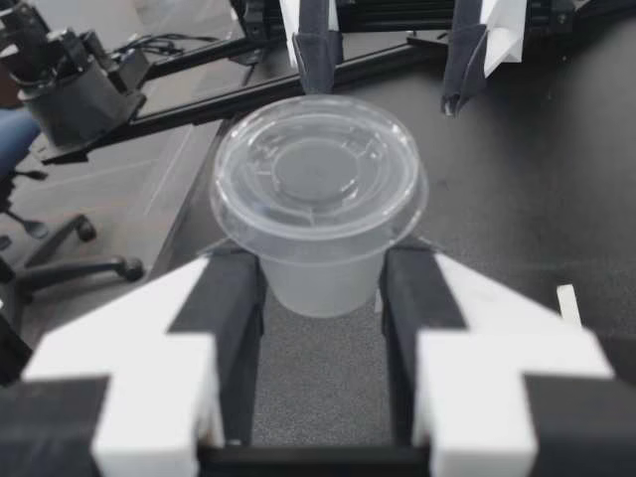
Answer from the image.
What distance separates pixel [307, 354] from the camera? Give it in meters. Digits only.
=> 0.401
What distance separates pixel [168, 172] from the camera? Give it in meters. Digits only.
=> 2.352
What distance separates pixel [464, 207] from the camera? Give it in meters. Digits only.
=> 0.460
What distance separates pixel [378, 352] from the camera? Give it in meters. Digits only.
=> 0.382
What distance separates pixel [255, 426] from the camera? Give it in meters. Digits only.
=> 0.370
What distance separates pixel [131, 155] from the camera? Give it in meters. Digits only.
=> 2.582
